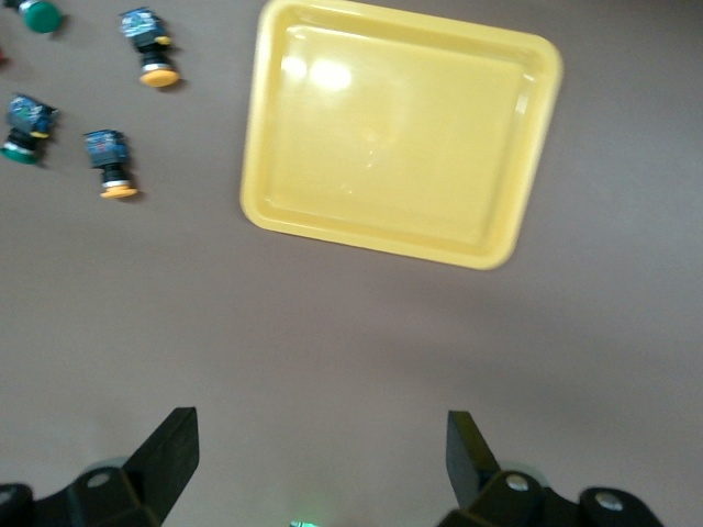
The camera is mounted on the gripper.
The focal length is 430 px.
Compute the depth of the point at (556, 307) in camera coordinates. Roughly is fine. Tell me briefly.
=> The camera is 551 millimeters from the point at (556, 307).
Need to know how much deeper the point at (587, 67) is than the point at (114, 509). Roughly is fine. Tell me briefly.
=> Approximately 386 millimeters.
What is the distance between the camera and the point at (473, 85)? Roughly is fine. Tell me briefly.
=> 492 millimeters or so.
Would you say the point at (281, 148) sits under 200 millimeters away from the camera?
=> no
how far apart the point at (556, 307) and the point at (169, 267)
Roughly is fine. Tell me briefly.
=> Roughly 513 millimeters in a straight line.
